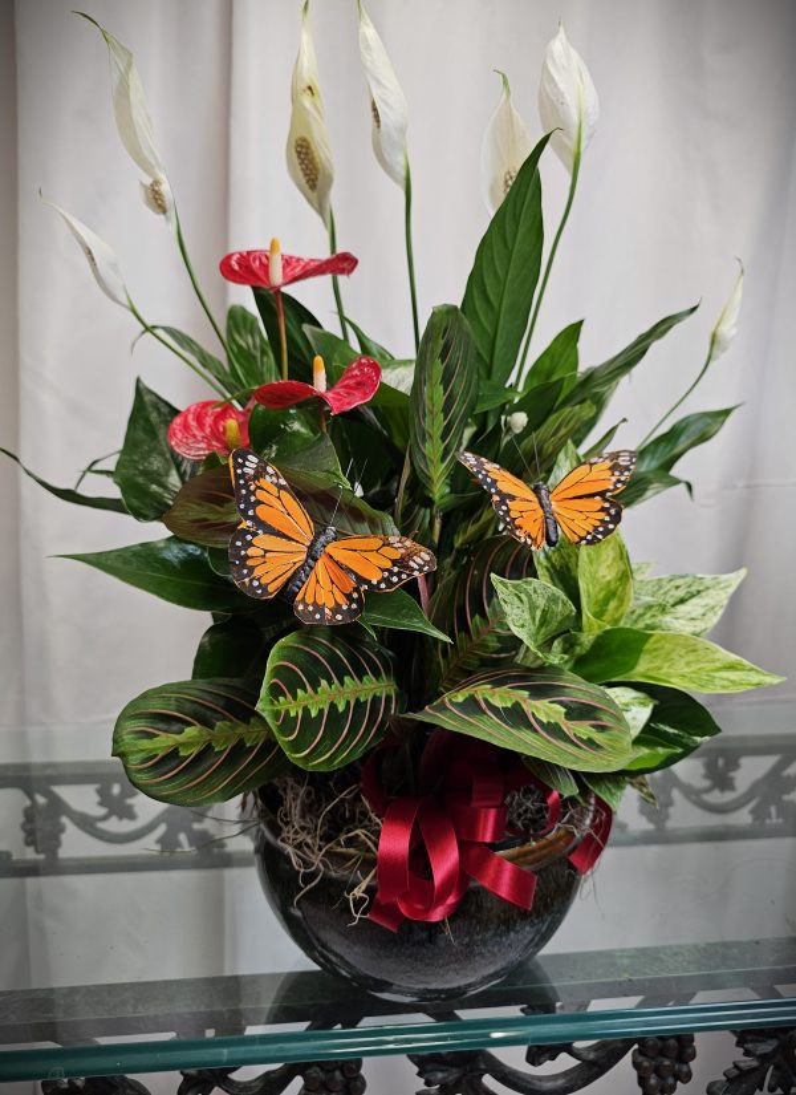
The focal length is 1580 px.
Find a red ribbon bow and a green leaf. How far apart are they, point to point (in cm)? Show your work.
Red ribbon bow: at (458, 831), depth ≈ 100.5 cm
Green leaf: at (507, 274), depth ≈ 104.7 cm
Difference across the image ≈ 36.2 cm
Depth difference = 104.7 − 100.5 = 4.2 cm
Total distance = √(difference across the image² + depth difference²) = √(36.2² + 4.2²) = 36.4 cm
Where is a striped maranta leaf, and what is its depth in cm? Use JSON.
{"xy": [537, 717], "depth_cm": 92.5}
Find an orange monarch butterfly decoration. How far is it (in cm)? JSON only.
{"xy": [309, 550], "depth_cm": 89.4}
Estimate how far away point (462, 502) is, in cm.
105.1
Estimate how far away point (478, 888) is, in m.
1.012
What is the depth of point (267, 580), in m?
0.875
